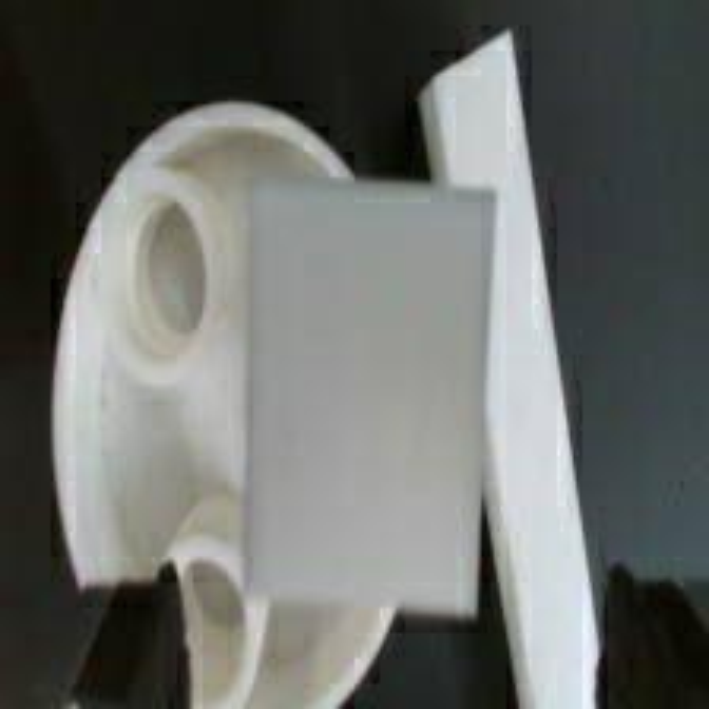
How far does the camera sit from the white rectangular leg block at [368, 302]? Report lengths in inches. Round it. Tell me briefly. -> The white rectangular leg block at [368, 302] lies at roughly 3 inches from the camera.
